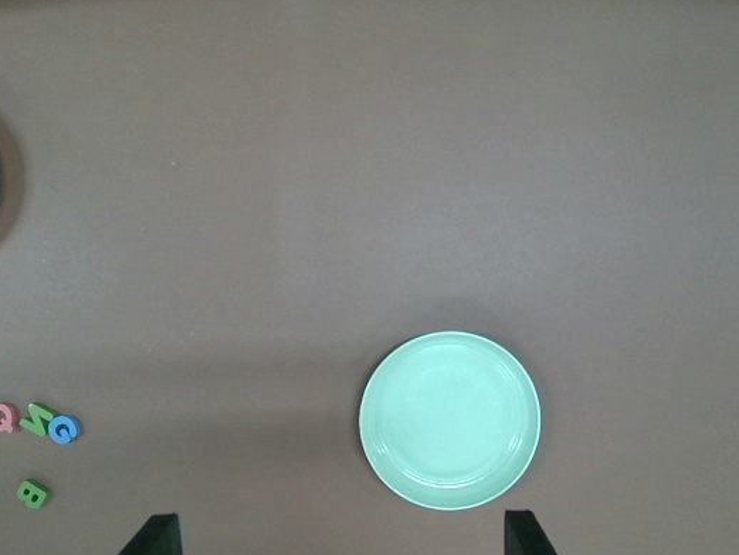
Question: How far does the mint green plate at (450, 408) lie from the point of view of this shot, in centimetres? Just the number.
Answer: 61.6

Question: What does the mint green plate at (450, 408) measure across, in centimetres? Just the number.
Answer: 19.8

